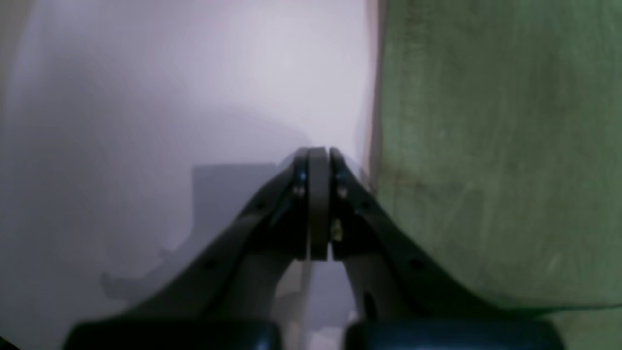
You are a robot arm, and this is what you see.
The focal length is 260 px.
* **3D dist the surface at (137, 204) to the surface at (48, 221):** 0.058 meters
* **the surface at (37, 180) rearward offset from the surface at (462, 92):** 0.025 meters
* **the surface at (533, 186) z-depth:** 0.112 meters
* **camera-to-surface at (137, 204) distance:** 0.128 meters
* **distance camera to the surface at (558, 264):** 0.115 meters
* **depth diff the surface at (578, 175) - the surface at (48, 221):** -0.031 meters
